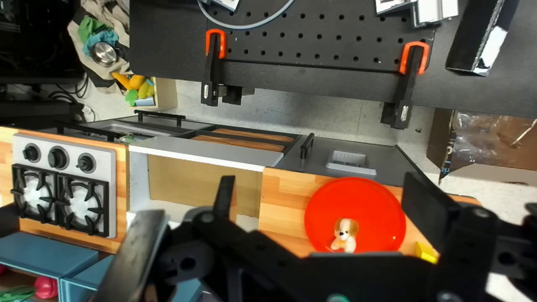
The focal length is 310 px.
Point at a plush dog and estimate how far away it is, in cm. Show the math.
Position in the image: (345, 227)
Opposite edges: (334, 233), (355, 237)
Size in pixels = √((355 − 334)² + (237 − 233)²) = 21 px
Actual size ≈ 4.0 cm
Depth = focal length × actual size / size in pixels = 310 × 4.0 / 21 = 59.0 cm
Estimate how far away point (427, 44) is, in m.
0.513
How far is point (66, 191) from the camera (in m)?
0.799
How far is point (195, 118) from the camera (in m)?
1.384
